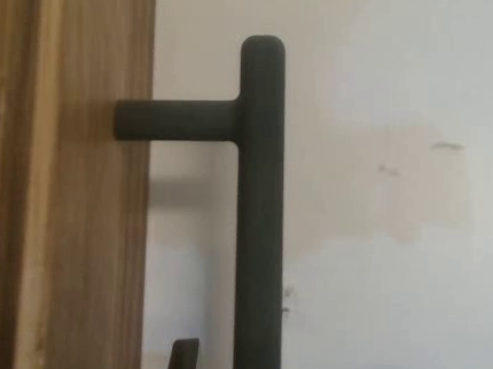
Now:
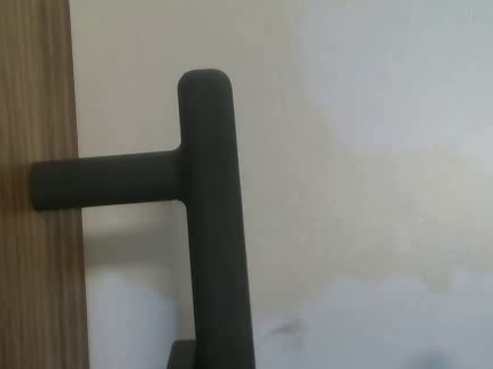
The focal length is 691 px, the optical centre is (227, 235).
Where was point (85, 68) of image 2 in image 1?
out of view
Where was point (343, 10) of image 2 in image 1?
out of view
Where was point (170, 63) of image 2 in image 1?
out of view
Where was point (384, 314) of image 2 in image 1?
out of view
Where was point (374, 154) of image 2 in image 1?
out of view
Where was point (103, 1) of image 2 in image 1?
out of view
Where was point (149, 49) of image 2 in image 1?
out of view
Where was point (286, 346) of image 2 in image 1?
out of view
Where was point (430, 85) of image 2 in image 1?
out of view
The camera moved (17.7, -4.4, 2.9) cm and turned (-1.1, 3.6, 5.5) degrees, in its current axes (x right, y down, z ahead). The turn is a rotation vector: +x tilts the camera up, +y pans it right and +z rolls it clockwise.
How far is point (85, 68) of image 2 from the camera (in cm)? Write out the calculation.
Same point in image 1: out of view, so can't triangulate
Depth by eye ≈ 25.8 cm
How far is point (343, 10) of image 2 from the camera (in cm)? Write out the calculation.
Same point in image 1: out of view, so can't triangulate
Depth by eye ≈ 25.8 cm
